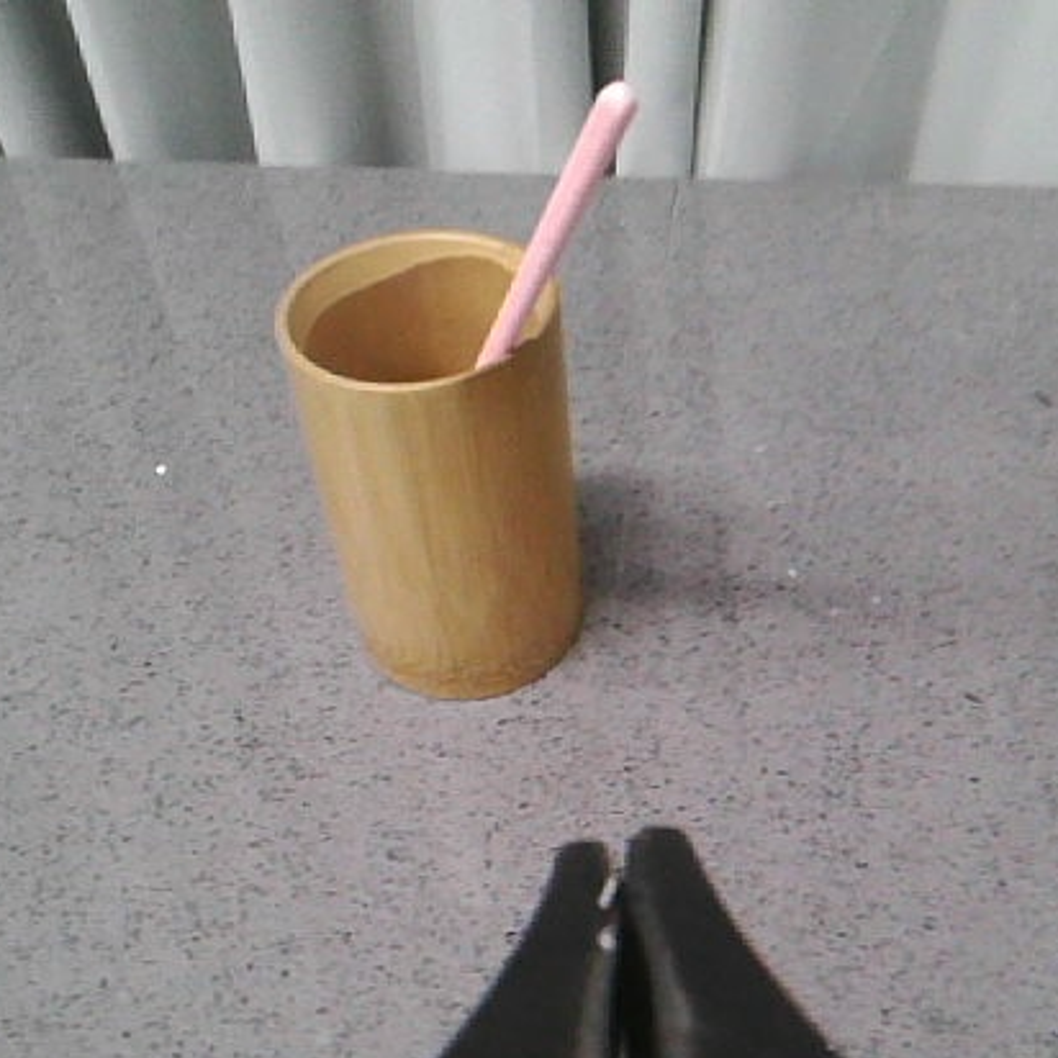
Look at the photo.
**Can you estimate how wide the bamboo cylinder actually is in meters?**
about 0.074 m

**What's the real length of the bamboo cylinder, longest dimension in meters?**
about 0.148 m

